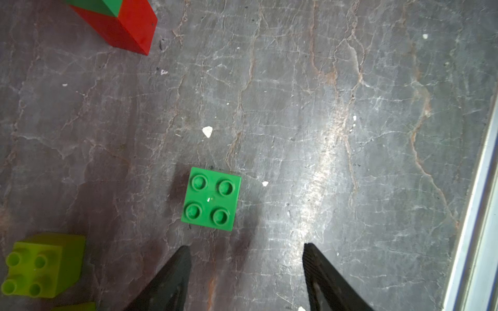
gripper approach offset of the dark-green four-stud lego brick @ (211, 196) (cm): 2.2
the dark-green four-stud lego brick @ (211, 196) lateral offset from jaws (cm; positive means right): -2.2
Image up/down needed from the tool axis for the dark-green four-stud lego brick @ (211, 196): up
